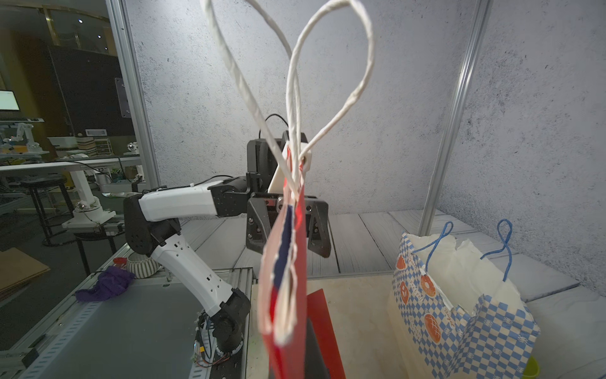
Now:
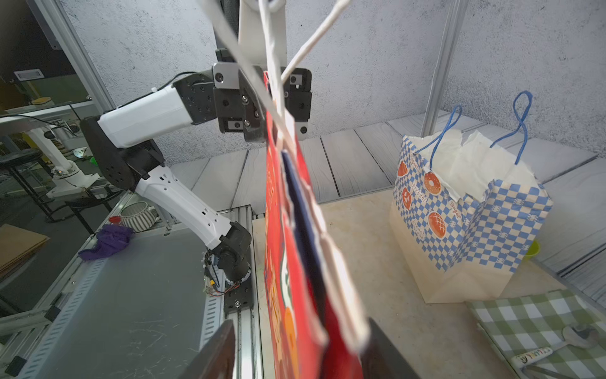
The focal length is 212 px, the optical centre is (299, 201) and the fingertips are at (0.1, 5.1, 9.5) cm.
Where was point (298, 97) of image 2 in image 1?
[313, 221]
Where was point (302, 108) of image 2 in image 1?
[318, 231]
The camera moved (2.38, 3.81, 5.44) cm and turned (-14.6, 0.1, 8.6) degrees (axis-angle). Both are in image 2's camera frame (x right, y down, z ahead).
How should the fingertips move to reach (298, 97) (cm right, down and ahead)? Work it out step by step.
Match in image 1: (313, 221)
Lens distortion: small, but non-square pixels can throw off triangulation
Estimated depth ≈ 21.7 cm
Right of the camera ≈ -0.1 cm
Down from the camera ≈ -10.0 cm
From the fingertips = (right, down, depth) - fingertips = (-0.1, -10.0, 21.7) - (0.1, 5.1, 9.5) = (-0.2, -15.1, 12.2) cm
Would the fingertips close on that exact spot? no
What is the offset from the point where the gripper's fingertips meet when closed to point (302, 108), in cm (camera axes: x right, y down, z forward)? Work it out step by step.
Match in image 1: (318, 231)
Lens distortion: small, but non-square pixels can throw off triangulation
Estimated depth ≈ 22.6 cm
Right of the camera ≈ 0.4 cm
Down from the camera ≈ -9.3 cm
From the fingertips = (right, down, depth) - fingertips = (0.4, -9.3, 22.6) - (0.1, 5.1, 9.5) = (0.3, -14.4, 13.1) cm
Would the fingertips close on that exact spot? no
